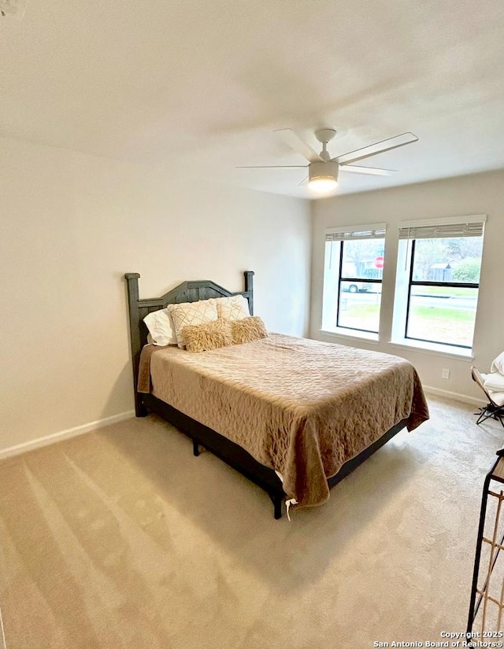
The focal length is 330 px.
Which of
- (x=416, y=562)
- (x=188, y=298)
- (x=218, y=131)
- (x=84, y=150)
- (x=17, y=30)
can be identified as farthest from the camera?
(x=188, y=298)

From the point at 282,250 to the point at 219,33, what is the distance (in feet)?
10.9

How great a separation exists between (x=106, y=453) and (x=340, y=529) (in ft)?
6.21

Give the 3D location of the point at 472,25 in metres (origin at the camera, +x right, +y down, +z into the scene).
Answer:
(0.86, -1.17, 1.31)

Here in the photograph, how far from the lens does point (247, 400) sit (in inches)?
84.2

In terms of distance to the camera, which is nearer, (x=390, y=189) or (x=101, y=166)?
(x=101, y=166)

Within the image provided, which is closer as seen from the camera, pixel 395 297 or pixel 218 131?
pixel 218 131

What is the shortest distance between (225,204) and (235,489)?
299cm

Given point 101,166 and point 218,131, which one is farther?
point 101,166

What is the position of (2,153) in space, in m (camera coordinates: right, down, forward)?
(-1.82, -1.25, 2.44)

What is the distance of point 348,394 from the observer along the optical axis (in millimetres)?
2148

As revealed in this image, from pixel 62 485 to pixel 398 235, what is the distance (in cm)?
419

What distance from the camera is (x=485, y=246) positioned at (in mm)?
3447

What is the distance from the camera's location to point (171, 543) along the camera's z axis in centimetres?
186

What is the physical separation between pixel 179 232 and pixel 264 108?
1.78 metres

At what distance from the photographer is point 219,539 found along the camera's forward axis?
1.89 meters

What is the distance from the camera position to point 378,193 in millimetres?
4195

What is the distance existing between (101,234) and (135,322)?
854 millimetres

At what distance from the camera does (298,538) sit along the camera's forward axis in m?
1.89

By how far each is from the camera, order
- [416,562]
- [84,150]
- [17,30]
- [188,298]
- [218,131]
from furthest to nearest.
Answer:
[188,298] > [84,150] > [218,131] > [416,562] > [17,30]

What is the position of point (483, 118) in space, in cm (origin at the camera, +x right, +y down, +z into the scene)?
(147, -131, 212)

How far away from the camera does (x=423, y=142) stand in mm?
2535

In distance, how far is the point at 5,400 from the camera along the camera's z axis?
264cm
